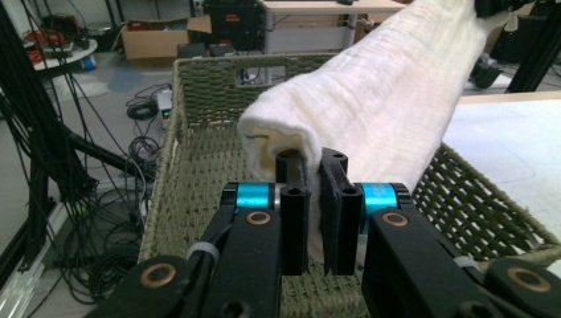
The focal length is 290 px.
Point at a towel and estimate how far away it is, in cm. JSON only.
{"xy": [367, 109], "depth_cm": 16.6}
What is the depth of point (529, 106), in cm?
61.9
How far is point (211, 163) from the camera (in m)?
0.42
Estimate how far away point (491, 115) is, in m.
0.58
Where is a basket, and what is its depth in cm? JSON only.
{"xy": [494, 229], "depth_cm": 22.2}
